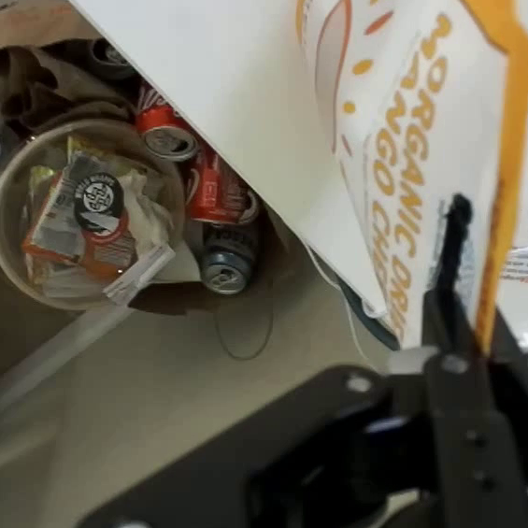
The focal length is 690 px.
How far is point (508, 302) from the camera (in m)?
0.384
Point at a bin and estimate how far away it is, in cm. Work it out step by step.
Position in the image: (172, 190)
Edge pixels: (72, 121), (98, 308)
Apparent size = sqrt((98 - 72)^2 + (308 - 121)^2) = 189 px
Physical size ≈ 20.1 cm
Distance from the camera = focal length * physical size / apparent size = 690 * 20.1 / 189 = 73.4 cm
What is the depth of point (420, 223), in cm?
16.1
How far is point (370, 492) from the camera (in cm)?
12.4
